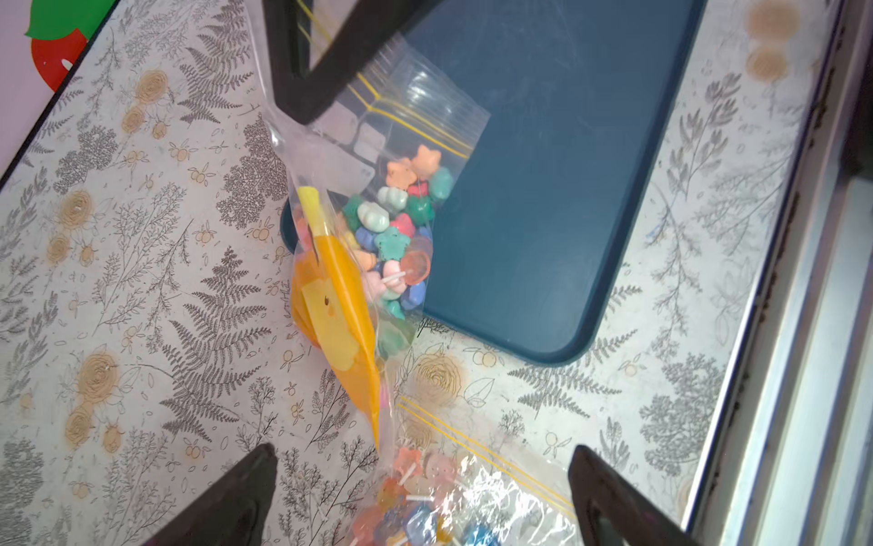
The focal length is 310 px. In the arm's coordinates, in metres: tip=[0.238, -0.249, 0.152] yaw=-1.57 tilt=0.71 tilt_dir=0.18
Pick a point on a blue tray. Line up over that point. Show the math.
Blue tray: at (571, 71)
Spot straight below the gripper: (455, 399)
Offset right in the picture ≈ 0.106 m
Offset up in the picture ≈ 0.249 m
Picture right, in the arm's axes = (cos(yaw), sin(yaw)) = (cos(-1.57), sin(-1.57)) = (0.001, -1.000)
Picture up, in the arm's axes = (-sin(yaw), cos(yaw)) = (1.000, 0.001)
Move = offset right · picture right + offset up · picture up = 0.106 · (0.001, -1.000) + 0.249 · (1.000, 0.001) = (0.249, -0.106) m
Target = tip + move = (0.238, -0.249) + (0.249, -0.106) = (0.487, -0.355) m
Length of the move = √(0.249² + (-0.106)²) = 0.271 m
Lined up to begin with (within 0.02 m)? 0.271 ≥ 0.02, so no
